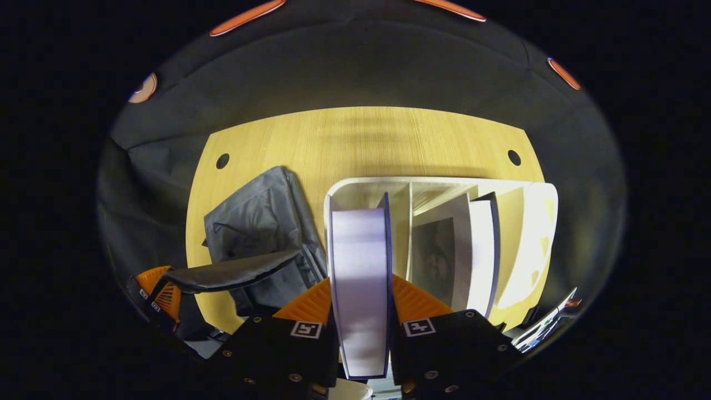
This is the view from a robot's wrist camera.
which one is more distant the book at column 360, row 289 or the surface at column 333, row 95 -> It's the surface at column 333, row 95.
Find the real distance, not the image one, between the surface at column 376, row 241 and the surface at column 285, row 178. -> They're about 0.309 metres apart.
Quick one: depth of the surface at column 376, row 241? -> About 0.114 metres from the camera.
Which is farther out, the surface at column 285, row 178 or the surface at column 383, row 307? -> Looks like the surface at column 285, row 178.
